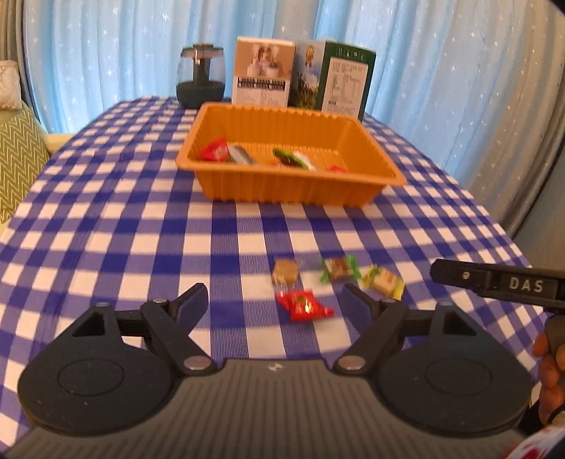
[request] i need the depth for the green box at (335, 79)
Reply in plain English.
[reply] 48.9 cm from the camera.
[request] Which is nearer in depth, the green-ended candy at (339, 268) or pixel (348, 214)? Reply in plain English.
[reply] That's the green-ended candy at (339, 268).
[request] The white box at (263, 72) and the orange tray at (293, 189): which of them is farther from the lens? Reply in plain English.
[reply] That's the white box.
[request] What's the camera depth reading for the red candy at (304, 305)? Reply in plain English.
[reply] Roughly 19.8 cm from the viewpoint.
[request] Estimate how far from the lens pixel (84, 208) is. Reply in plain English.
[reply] It's 27.4 cm away.
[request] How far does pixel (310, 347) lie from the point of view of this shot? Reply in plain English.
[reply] The camera is 19.2 cm from pixel (310, 347).
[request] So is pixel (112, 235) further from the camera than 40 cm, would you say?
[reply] nope
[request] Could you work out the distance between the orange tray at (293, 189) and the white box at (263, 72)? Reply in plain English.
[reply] Somewhere around 37.9 cm.
